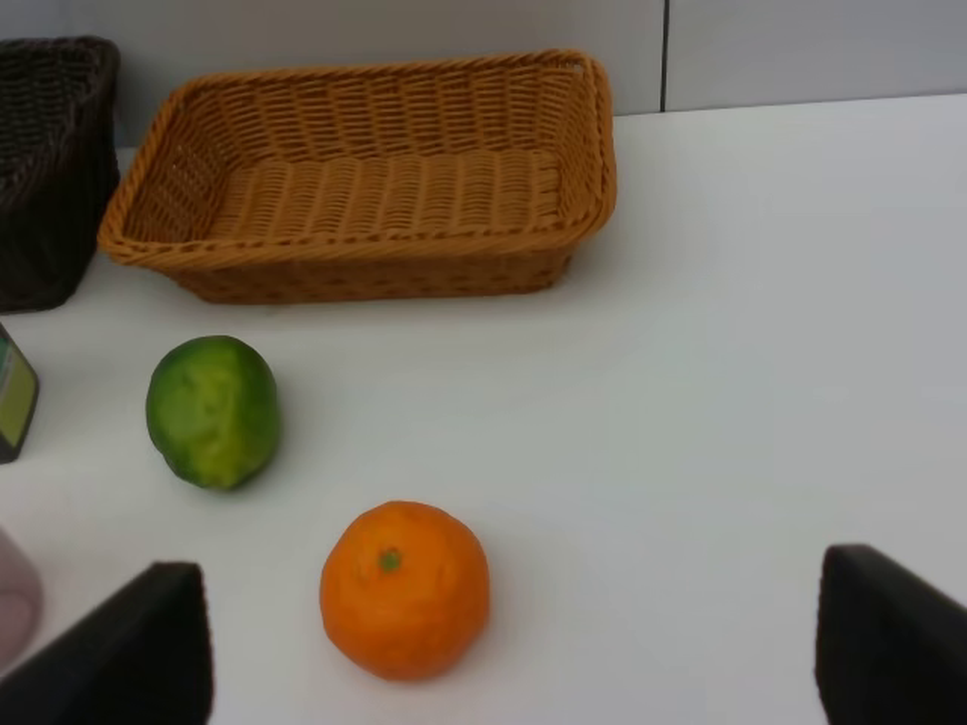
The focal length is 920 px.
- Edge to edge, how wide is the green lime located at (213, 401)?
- ~2.4 inches
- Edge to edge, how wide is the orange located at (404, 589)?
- ~2.7 inches
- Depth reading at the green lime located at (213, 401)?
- ~17.3 inches
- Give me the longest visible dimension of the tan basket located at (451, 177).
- ~11.7 inches
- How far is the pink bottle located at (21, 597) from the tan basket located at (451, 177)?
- ~14.9 inches
